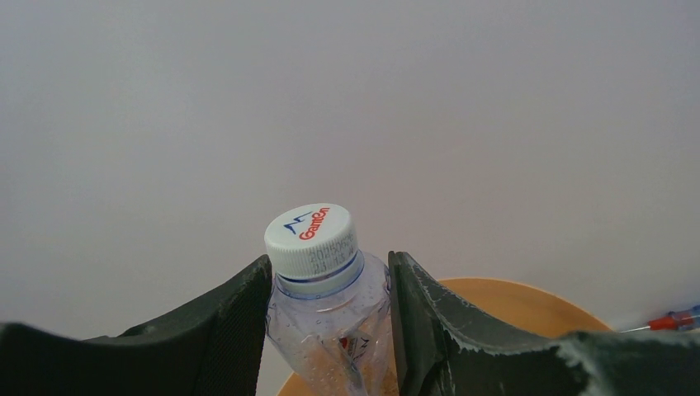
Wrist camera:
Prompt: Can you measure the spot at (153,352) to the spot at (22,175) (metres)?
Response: ~0.435 metres.

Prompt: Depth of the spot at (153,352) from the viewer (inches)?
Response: ~2.1 inches.

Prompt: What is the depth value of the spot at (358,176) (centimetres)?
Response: ~33.2 centimetres.

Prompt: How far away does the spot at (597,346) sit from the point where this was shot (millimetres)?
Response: ~35 millimetres.

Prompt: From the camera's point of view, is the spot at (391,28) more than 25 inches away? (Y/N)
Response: N.

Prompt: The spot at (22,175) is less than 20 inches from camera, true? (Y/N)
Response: Y.

